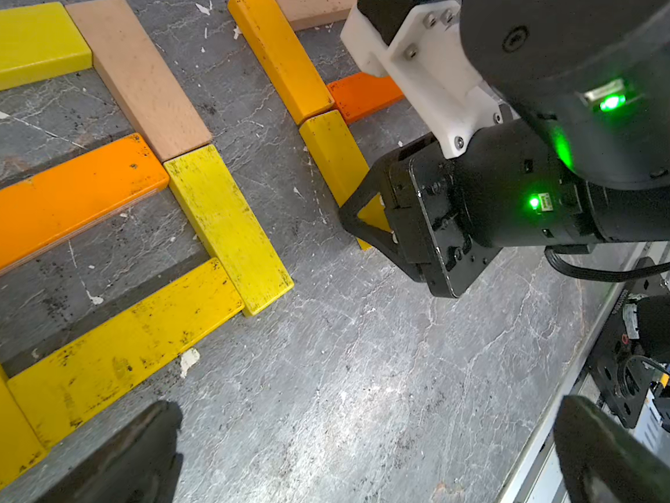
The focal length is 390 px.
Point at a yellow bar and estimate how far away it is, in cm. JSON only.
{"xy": [64, 391], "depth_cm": 15.7}
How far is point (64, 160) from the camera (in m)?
0.192
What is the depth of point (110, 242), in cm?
19.2
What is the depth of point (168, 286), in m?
0.187
